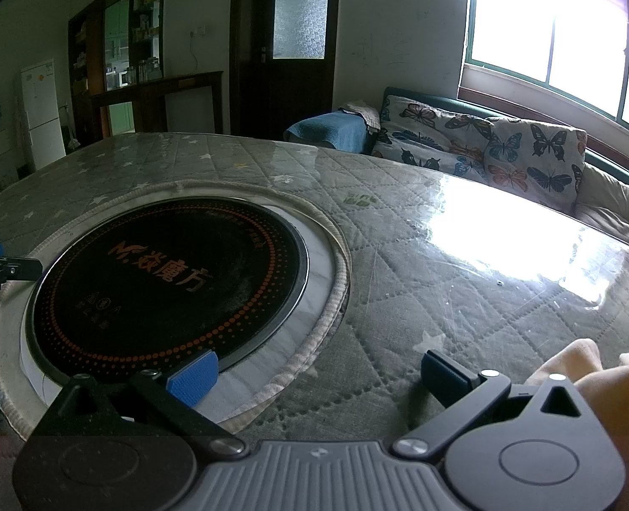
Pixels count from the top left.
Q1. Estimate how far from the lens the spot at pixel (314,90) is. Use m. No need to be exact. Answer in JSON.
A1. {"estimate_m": 2.08}

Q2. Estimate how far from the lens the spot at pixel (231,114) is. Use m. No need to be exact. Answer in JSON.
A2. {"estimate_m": 2.28}

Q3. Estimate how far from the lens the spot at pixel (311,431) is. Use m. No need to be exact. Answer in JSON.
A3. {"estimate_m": 0.12}

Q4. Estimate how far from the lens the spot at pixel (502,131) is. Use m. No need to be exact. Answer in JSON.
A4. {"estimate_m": 1.32}

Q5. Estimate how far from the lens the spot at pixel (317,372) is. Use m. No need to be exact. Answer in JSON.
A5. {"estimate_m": 0.15}

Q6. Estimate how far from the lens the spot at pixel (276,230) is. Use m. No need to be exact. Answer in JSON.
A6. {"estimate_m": 0.26}

